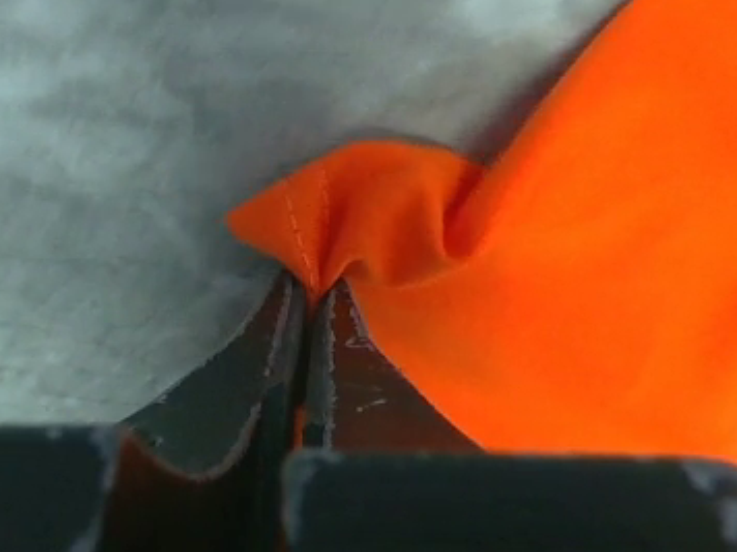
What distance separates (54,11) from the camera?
122 mm

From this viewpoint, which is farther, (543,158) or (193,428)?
(543,158)

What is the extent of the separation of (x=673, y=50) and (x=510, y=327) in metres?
0.066

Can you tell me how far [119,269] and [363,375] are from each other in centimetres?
6.8

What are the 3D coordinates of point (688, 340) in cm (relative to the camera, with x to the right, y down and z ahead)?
(7.4, 1.5, 19.2)

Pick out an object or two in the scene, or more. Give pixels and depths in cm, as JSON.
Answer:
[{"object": "orange t-shirt", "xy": [684, 273], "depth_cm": 18.4}]

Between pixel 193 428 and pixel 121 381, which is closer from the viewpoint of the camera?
pixel 193 428

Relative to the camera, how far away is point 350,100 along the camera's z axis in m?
0.145

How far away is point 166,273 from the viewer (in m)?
0.150

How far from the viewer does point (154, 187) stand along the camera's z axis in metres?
0.141

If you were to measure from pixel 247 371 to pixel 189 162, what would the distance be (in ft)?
0.186

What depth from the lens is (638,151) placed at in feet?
0.544

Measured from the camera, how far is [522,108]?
0.158m

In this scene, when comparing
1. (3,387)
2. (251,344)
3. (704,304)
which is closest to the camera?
(251,344)

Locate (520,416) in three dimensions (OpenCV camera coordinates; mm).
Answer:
(34, 31, 186)

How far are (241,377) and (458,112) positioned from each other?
0.079 metres

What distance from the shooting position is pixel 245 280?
15.6 cm

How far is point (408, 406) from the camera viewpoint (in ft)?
0.291
